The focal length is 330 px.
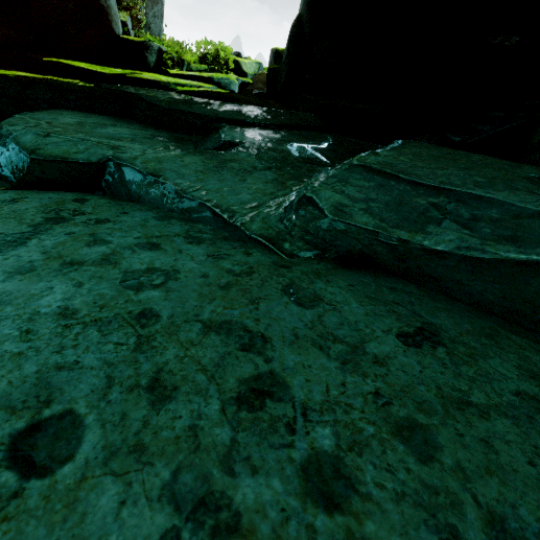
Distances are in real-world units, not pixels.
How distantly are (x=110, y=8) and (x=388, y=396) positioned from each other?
39.2 feet

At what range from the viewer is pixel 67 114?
522 centimetres

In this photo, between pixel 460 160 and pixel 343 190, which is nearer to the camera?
pixel 343 190

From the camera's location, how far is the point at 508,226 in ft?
5.40

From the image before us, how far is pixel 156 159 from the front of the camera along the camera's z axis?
10.3 ft

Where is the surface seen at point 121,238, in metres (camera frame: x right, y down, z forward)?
(-0.88, -0.19, 2.04)

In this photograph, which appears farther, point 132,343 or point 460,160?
point 460,160

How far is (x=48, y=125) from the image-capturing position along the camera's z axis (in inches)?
152

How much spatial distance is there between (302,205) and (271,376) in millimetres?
1363

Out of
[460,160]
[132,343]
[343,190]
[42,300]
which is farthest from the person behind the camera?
[460,160]

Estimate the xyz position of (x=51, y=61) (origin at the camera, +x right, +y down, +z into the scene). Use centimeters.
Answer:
(-527, -507, 821)

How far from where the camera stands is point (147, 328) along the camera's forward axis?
1325 mm

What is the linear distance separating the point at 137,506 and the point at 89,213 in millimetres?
2168

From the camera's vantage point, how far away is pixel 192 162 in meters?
3.15

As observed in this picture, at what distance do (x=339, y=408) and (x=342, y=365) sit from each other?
197 mm

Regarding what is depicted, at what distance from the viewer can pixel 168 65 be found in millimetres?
10141

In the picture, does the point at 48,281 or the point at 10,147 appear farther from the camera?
the point at 10,147

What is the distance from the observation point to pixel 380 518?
31.0 inches

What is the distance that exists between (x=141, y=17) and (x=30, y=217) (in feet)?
37.0

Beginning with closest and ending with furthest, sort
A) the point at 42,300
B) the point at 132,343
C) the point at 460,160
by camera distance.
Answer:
the point at 132,343
the point at 42,300
the point at 460,160

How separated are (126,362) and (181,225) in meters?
1.33

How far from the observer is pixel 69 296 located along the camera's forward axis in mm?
1478

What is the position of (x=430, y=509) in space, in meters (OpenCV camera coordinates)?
(0.39, 0.58, 0.81)
